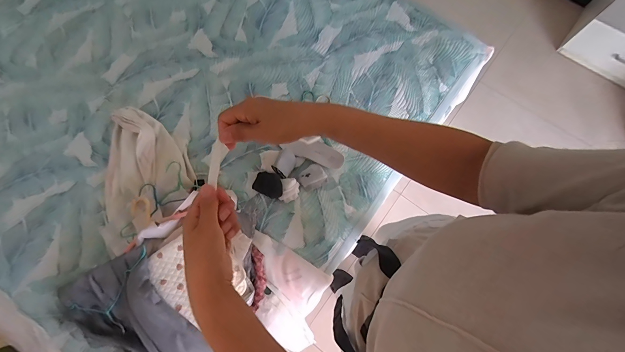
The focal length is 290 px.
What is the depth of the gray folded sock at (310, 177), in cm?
98.6
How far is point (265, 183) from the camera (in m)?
0.961
